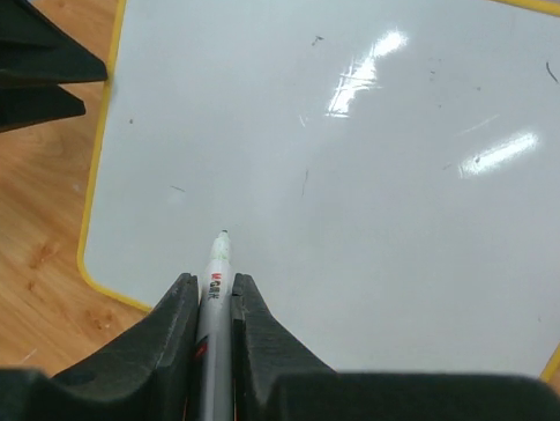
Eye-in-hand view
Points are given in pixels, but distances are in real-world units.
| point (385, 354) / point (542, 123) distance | 17.7 centimeters |
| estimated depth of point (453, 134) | 30.6 centimeters |
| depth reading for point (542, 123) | 29.2 centimeters |
